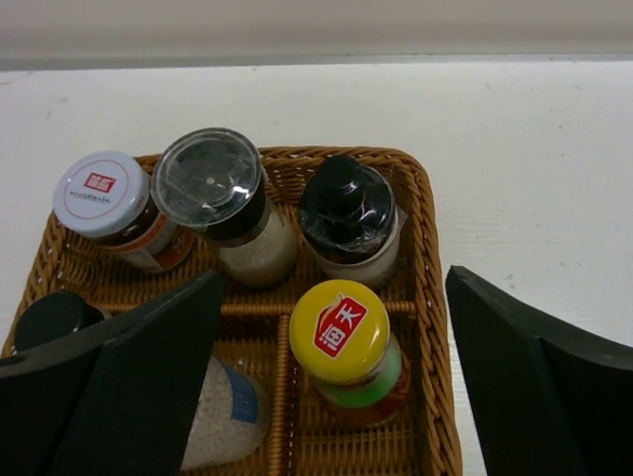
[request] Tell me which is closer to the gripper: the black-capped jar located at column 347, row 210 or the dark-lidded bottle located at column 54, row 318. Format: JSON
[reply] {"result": "black-capped jar"}
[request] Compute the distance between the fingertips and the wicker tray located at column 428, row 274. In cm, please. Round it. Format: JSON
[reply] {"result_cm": 15}
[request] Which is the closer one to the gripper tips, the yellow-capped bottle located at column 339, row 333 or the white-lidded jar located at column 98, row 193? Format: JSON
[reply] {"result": "yellow-capped bottle"}
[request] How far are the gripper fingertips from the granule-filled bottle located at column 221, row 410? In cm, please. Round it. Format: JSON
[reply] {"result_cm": 11}
